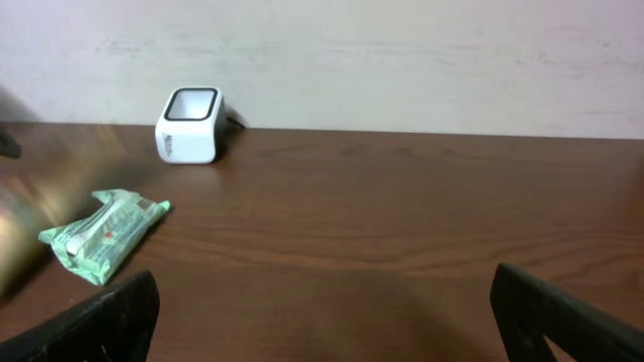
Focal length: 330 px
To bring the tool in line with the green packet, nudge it left.
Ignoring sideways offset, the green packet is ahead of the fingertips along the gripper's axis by 17 cm.
